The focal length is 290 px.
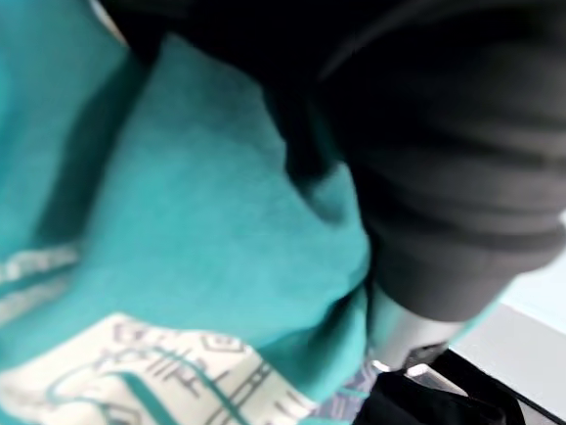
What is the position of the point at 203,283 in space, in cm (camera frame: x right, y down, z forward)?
(-2.2, 2.0, 8.3)

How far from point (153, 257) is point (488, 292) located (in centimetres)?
10.3

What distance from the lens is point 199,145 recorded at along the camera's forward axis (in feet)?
0.25

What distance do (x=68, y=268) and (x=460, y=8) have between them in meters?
0.11

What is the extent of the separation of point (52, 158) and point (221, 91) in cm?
4.3

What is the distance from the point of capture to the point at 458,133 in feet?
0.23

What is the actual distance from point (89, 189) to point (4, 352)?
0.04m

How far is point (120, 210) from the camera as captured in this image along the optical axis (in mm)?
74

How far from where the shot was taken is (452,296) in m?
0.09

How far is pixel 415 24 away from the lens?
68 millimetres

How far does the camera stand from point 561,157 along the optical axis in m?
0.07

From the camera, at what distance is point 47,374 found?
0.250 ft

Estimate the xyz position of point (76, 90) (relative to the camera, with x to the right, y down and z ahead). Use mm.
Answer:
(-49, -29, 75)

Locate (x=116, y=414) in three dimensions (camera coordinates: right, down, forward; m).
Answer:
(-0.046, 0.056, 0.082)

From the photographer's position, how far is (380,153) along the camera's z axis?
8.1cm

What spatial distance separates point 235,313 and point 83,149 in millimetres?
58

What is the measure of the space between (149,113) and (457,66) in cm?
7.2

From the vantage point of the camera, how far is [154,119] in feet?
0.24
